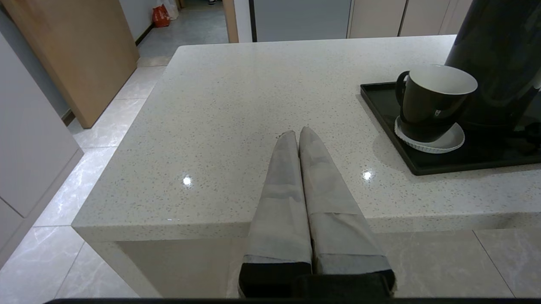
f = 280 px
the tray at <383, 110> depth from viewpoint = 20.8 in
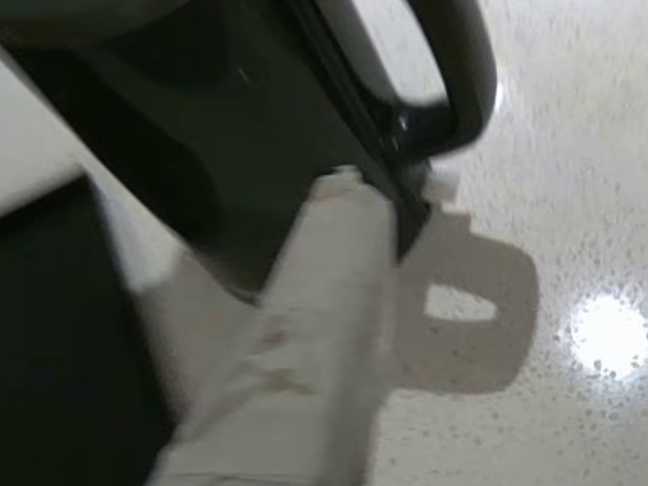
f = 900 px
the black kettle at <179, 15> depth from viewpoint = 11.4 in
